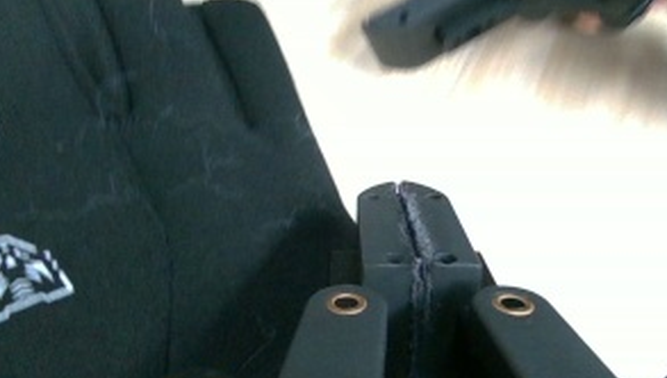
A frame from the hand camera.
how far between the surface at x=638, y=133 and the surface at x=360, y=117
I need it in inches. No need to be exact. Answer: 5 in.
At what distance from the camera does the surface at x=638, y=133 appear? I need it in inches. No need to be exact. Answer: 9 in.
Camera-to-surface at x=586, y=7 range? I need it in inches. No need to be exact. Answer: 5 in.
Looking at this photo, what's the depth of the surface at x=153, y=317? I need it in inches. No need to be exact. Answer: 4 in.
